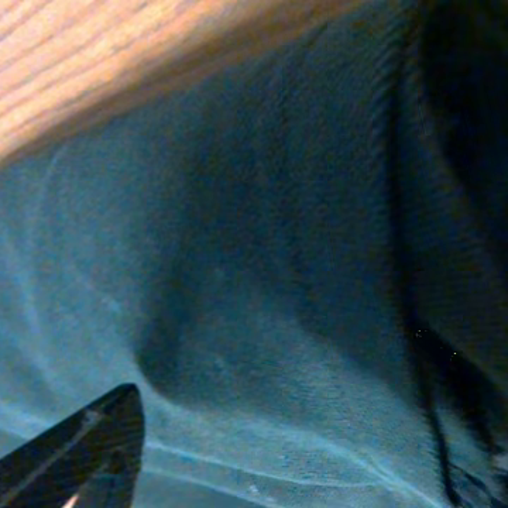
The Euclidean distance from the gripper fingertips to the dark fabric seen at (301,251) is 3.8 centimeters.
